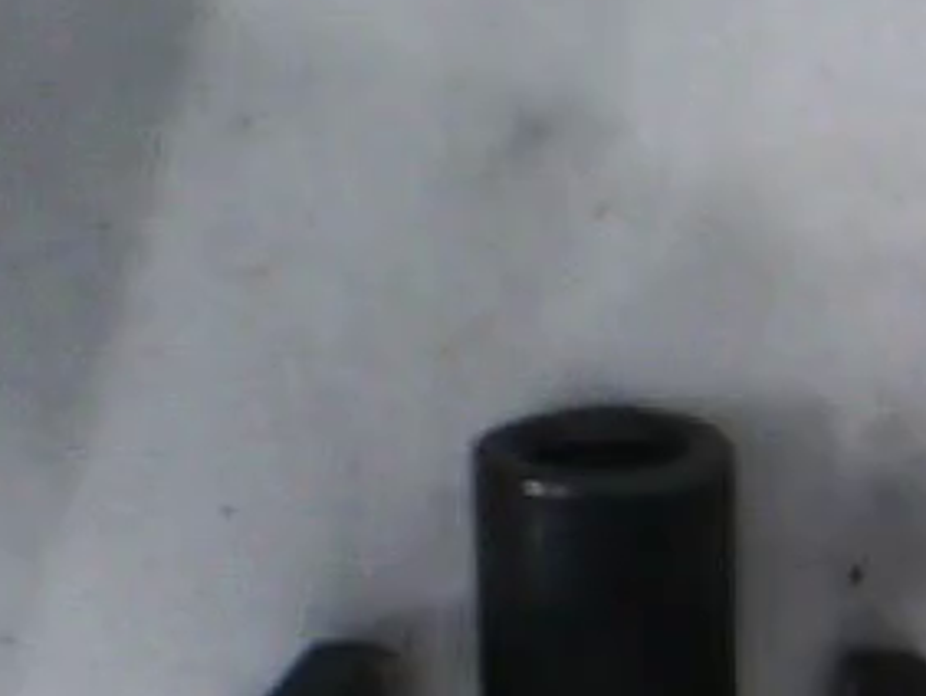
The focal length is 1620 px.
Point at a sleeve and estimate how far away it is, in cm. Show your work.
Pixel: (609, 681)
Opposite edges: (479, 686), (732, 682)
Size in pixels = sqrt((732 - 479)**2 + (686 - 682)**2) = 253 px
Real size ~ 1.8 cm
Depth = focal length * real size / size in pixels = 1620 * 1.8 / 253 = 11.5 cm
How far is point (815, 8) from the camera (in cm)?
11.0
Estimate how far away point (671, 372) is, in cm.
11.6
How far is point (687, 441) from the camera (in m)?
0.111
